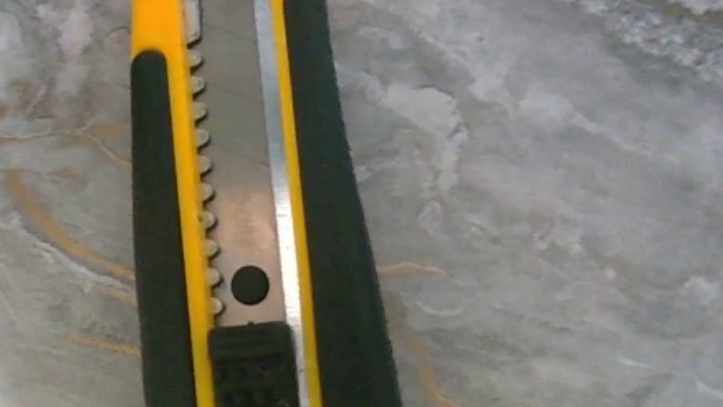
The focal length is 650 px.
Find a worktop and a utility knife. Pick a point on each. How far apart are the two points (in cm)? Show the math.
Worktop: pixel (598, 201), depth ≈ 10.1 cm
Utility knife: pixel (250, 366), depth ≈ 8.6 cm
Difference in the image plane ≈ 5.9 cm
Depth difference = 10.1 − 8.6 = 1.5 cm
Distance = √(difference in the image plane² + depth difference²) = √(5.9² + 1.5²) = 6.1 cm
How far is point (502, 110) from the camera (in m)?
0.104
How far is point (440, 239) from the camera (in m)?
0.102
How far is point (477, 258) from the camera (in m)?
0.102
